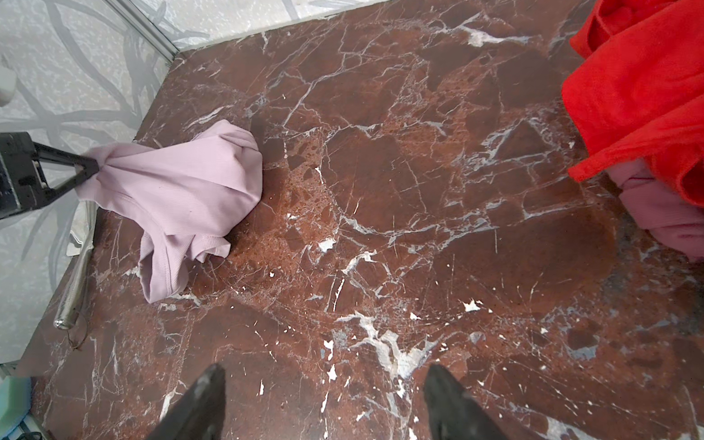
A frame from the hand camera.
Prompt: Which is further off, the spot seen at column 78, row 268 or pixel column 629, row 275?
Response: spot seen at column 78, row 268

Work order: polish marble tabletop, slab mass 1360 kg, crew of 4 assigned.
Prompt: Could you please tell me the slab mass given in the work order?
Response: 1360 kg

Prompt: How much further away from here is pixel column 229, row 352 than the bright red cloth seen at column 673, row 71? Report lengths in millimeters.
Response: 145

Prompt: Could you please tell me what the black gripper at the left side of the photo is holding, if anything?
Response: It is holding a pale pink cloth.

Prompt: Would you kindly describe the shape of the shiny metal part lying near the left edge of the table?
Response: Long and thin, like a rod

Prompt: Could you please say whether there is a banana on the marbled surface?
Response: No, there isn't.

